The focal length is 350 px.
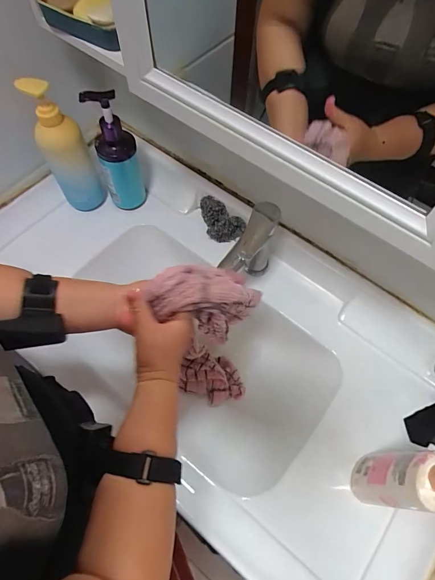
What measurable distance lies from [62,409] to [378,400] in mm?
491

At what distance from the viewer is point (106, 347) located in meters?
0.65

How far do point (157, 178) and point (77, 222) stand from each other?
18.6 cm

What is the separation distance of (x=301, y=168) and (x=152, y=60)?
0.694 ft

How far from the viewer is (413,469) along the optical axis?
38.6 centimetres

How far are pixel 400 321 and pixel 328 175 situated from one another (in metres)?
0.37

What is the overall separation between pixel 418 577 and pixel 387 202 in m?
0.49

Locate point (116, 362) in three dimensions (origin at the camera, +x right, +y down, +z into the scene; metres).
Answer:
(-0.185, 0.132, 0.649)

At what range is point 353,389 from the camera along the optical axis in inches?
24.28

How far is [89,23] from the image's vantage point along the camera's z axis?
44.3 centimetres

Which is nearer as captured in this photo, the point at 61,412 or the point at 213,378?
the point at 61,412

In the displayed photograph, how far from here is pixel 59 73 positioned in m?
0.67

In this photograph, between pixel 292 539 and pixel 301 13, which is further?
pixel 301 13

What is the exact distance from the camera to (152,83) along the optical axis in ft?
1.36

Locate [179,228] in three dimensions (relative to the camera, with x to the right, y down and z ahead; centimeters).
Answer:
(-7.8, -12.4, 71.7)

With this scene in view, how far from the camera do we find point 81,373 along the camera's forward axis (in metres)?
0.58

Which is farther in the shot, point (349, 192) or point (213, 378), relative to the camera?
point (213, 378)

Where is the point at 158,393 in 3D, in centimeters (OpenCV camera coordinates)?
(-6.3, 11.0, 37.6)

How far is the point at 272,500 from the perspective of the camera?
0.52m

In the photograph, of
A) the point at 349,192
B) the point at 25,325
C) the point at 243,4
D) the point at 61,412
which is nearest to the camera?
the point at 349,192

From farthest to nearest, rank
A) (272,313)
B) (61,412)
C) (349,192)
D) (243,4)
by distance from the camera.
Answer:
(243,4) > (272,313) > (61,412) > (349,192)

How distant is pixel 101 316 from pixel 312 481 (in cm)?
40.6

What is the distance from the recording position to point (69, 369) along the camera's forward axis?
57.8 centimetres
